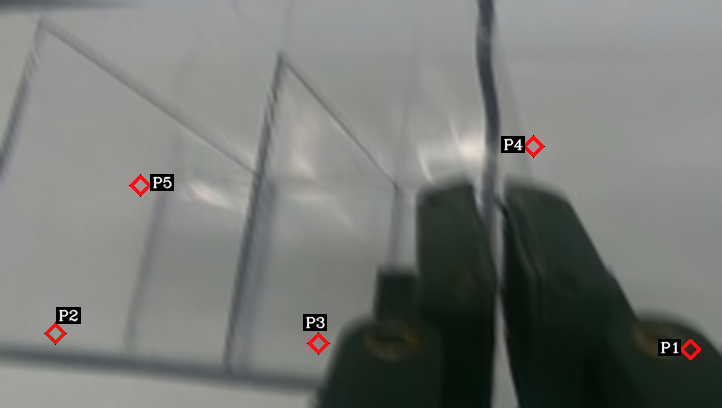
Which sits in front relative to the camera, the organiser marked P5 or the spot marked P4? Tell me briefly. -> The spot marked P4 is closest.
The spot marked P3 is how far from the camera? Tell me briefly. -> Somewhere near 0.191 m.
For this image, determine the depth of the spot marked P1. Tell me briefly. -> Its depth is about 0.066 m.
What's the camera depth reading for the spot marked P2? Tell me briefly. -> The depth is 0.224 m.
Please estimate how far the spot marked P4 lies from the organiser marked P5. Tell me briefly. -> Estimated: 0.129 m.
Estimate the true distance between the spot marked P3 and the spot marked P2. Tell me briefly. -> Just about 0.092 m.
